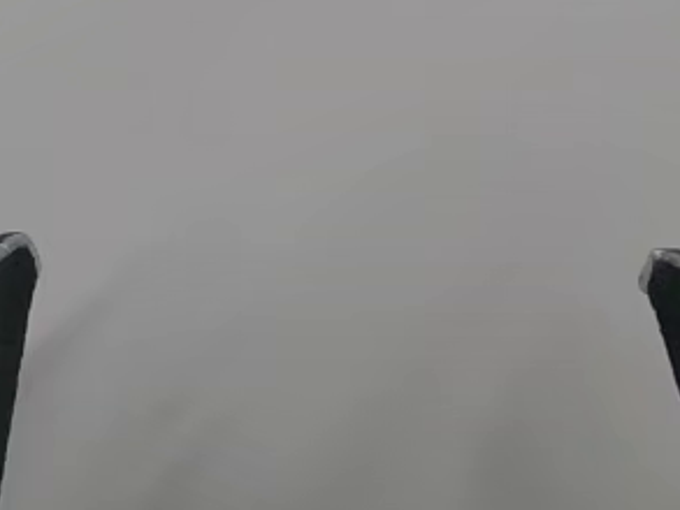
The image puts the spot at (449,508) at a depth of 0.119 metres.
The z-distance from the camera to the spot at (263,423) is 0.126 metres.
The spot at (486,492) lies at roughly 0.119 metres from the camera.
The spot at (360,471) lies at roughly 0.123 metres from the camera.
Along the camera's viewing axis, the spot at (393,397) is 0.129 metres out.
Looking through the camera, the spot at (158,383) is about 0.127 metres away.
